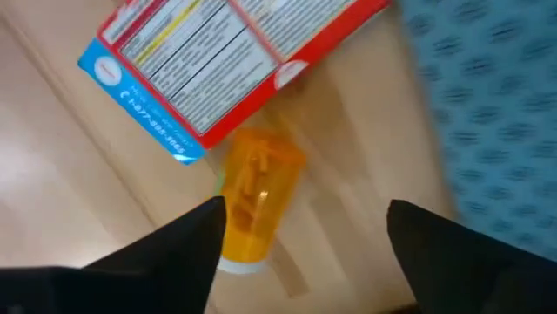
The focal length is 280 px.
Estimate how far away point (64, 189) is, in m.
0.181
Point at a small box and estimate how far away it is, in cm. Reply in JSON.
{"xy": [225, 60], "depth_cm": 13.1}
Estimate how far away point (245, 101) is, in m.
0.137
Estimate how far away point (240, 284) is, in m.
0.205
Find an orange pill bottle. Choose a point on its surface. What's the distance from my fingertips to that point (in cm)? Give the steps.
Where the fingertips would meet: pixel (307, 208), depth ≈ 11.0 cm
Orange pill bottle: pixel (252, 209), depth ≈ 14.7 cm
Ahead = object depth − fingertip depth = 14.7 − 11.0 = 3.7 cm
Right of the fingertips ≈ -2.5 cm
Down from the fingertips ≈ 0.7 cm
Distance = √(ahead² + right² + down²) = √(3.7² + (-2.5)² + 0.7²) = 4.5 cm
